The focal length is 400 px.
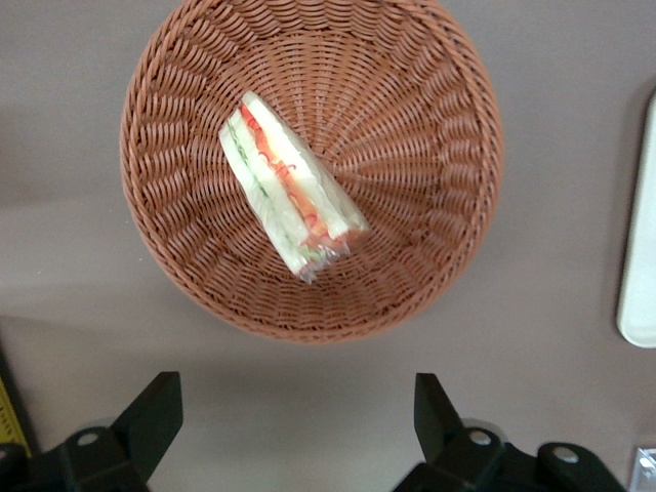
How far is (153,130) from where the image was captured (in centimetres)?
30.9

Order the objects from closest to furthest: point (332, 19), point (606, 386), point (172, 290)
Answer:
point (332, 19) < point (172, 290) < point (606, 386)

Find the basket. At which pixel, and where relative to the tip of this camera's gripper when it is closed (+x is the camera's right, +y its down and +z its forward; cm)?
(410, 155), offset (8.0, -13.5, 17.7)

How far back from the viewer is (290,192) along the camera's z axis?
0.26 m

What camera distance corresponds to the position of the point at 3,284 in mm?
396

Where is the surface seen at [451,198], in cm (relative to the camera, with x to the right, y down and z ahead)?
(10.2, -4.5, 33.6)

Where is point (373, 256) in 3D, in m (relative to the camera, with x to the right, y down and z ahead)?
(0.040, 0.005, 0.371)

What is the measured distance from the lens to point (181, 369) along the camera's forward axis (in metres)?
0.43

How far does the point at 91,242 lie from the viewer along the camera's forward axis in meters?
0.38

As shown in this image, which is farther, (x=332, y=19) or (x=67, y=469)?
(x=332, y=19)

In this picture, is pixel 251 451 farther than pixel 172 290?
Yes

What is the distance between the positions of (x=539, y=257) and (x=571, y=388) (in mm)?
166

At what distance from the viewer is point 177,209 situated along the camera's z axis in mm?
343

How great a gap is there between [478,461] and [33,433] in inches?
21.59

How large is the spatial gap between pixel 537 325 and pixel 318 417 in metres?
0.26

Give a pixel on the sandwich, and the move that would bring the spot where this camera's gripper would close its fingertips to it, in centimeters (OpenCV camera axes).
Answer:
(287,191), offset (-1.7, -9.3, 10.2)

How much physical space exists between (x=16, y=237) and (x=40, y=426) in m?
0.23

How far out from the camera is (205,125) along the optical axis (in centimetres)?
33.6

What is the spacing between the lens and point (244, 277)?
0.37 m
